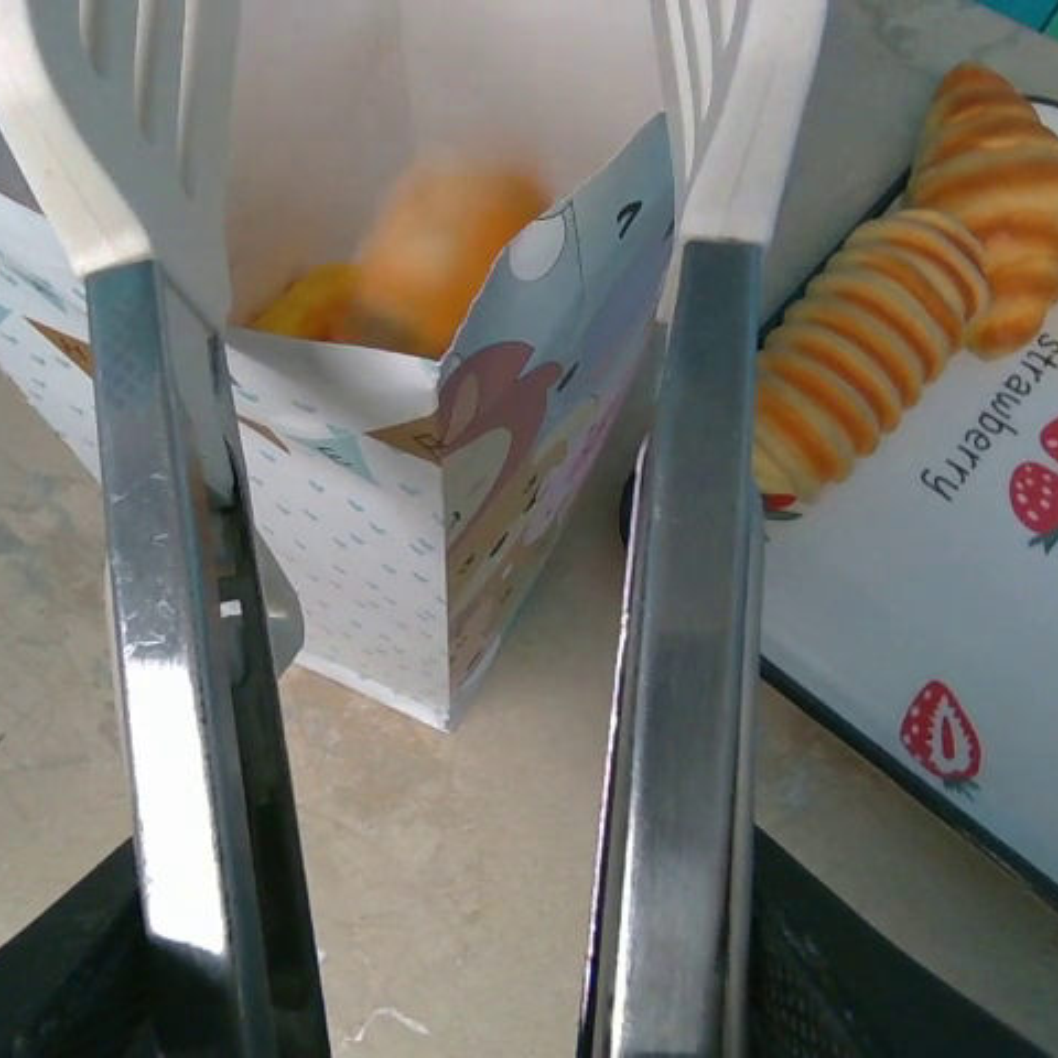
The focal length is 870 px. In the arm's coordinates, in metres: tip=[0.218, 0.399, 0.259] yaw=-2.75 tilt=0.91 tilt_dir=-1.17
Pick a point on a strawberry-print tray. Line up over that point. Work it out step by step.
Strawberry-print tray: at (953, 589)
Going straight down, the gripper lands at: (458, 888)
Error right in the image ≈ 0.209 m
Error up in the image ≈ 0.115 m
Image right, in the arm's axes = (cos(yaw), sin(yaw)) = (cos(-2.75), sin(-2.75)) = (-0.924, -0.382)
Image up, in the arm's axes = (-sin(yaw), cos(yaw)) = (0.382, -0.924)
Move = error right × image right + error up × image up = 0.209 × (-0.924, -0.382) + 0.115 × (0.382, -0.924) = (-0.149, -0.186) m
Target = tip + move = (0.218, 0.399) + (-0.149, -0.186) = (0.069, 0.213) m
Length of the move = √((-0.149)² + (-0.186)²) = 0.238 m
Lined up to begin with (within 0.02 m)? 0.238 ≥ 0.02, so no
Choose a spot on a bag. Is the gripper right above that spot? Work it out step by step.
Bag: at (415, 483)
Going straight down, the gripper lands at: (458, 888)
Error right in the image ≈ -0.005 m
Error up in the image ≈ 0.052 m
Image right, in the arm's axes = (cos(yaw), sin(yaw)) = (cos(-2.75), sin(-2.75)) = (-0.924, -0.382)
Image up, in the arm's axes = (-sin(yaw), cos(yaw)) = (0.382, -0.924)
Move = error right × image right + error up × image up = -0.005 × (-0.924, -0.382) + 0.052 × (0.382, -0.924) = (0.024, -0.046) m
Target = tip + move = (0.218, 0.399) + (0.024, -0.046) = (0.242, 0.353) m
Length of the move = √(0.024² + (-0.046)²) = 0.052 m
Lined up (within 0.02 m)? 0.052 ≥ 0.02, so no
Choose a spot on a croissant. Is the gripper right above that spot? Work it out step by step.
Croissant: at (988, 166)
Going straight down, the gripper lands at: (458, 888)
Error right in the image ≈ 0.240 m
Error up in the image ≈ 0.294 m
Image right, in the arm's axes = (cos(yaw), sin(yaw)) = (cos(-2.75), sin(-2.75)) = (-0.924, -0.382)
Image up, in the arm's axes = (-sin(yaw), cos(yaw)) = (0.382, -0.924)
Move = error right × image right + error up × image up = 0.240 × (-0.924, -0.382) + 0.294 × (0.382, -0.924) = (-0.109, -0.363) m
Target = tip + move = (0.218, 0.399) + (-0.109, -0.363) = (0.109, 0.036) m
Length of the move = √((-0.109)² + (-0.363)²) = 0.379 m
Lined up (within 0.02 m)? 0.379 ≥ 0.02, so no
